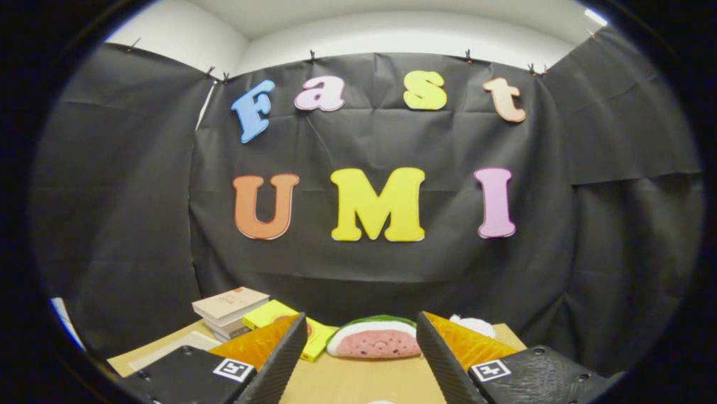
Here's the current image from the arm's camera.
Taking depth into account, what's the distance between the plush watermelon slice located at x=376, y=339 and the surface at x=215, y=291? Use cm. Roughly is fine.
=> 89 cm
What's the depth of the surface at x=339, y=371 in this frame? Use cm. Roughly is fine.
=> 45 cm
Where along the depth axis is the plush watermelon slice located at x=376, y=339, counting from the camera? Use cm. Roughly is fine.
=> 50 cm
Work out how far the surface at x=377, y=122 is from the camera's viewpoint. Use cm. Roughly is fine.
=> 88 cm
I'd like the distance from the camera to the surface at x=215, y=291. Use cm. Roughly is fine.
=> 90 cm
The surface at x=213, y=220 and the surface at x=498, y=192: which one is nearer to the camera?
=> The surface at x=498, y=192
